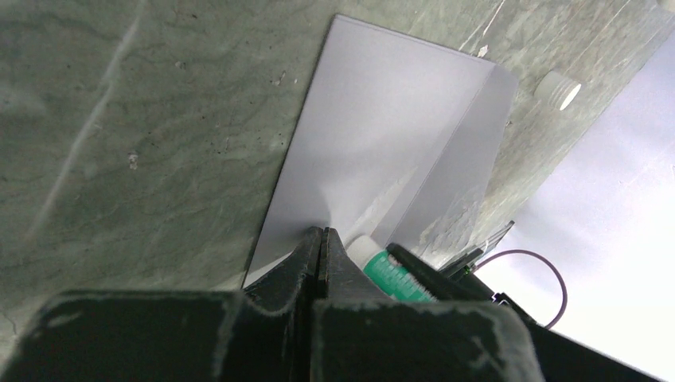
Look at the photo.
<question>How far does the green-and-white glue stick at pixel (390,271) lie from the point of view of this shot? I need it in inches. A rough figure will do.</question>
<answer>7 in</answer>
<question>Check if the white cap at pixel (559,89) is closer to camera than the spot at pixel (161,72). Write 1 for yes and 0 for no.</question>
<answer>0</answer>
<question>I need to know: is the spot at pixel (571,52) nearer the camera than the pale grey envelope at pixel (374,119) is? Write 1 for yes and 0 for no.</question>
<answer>0</answer>
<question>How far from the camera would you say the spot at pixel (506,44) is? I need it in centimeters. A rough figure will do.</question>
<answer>16 cm</answer>
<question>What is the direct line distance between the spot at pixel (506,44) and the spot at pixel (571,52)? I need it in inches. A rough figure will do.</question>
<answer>5 in</answer>
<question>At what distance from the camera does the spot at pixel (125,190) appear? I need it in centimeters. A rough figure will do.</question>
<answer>8 cm</answer>
